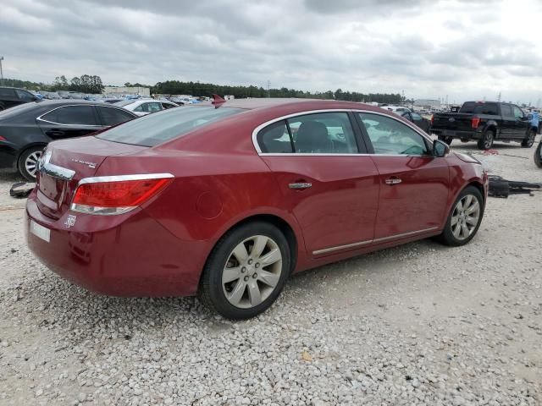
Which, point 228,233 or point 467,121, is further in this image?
point 467,121

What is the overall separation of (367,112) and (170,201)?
218 centimetres

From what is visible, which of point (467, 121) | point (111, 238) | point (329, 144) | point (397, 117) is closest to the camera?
point (111, 238)

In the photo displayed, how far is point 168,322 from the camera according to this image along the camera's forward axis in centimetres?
319

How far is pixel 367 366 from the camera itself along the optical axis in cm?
279

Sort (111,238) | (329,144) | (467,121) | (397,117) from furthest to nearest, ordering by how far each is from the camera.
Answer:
(467,121), (397,117), (329,144), (111,238)

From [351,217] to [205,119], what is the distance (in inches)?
56.4

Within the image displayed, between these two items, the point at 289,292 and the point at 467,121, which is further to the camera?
the point at 467,121

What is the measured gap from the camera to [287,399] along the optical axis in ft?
8.11

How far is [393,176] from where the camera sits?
398 cm

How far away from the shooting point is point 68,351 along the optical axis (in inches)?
110

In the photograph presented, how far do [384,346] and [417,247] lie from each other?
2216 mm

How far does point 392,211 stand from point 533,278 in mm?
1563

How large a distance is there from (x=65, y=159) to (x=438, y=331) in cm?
285

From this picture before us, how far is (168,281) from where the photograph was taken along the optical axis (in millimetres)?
2818

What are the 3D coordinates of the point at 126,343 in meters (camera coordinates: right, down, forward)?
(-0.95, 0.92, 2.91)

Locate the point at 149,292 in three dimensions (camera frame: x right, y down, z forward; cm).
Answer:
(-77, 57, 281)

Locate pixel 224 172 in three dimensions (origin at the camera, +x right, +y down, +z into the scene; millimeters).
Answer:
(-301, -196, 2900)

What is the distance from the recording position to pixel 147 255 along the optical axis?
8.82ft

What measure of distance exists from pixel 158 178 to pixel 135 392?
1.22 metres

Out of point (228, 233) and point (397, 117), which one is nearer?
point (228, 233)

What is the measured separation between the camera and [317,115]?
367cm

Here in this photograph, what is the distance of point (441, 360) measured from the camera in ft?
9.47
